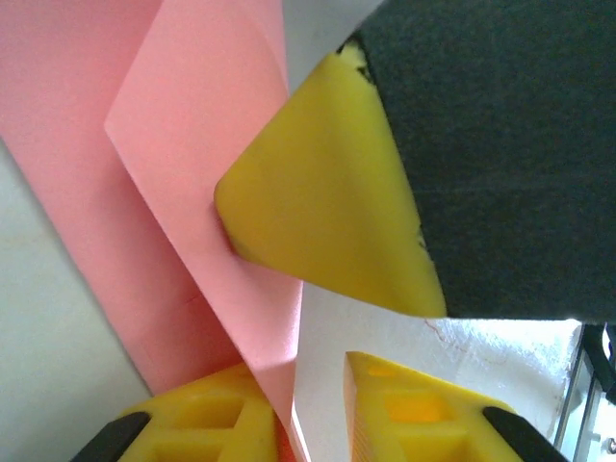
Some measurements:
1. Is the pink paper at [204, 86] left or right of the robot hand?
Left
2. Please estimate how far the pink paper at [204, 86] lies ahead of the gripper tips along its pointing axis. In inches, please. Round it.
About 1 in
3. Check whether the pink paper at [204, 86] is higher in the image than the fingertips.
Yes
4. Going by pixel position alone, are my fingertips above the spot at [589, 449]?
Yes
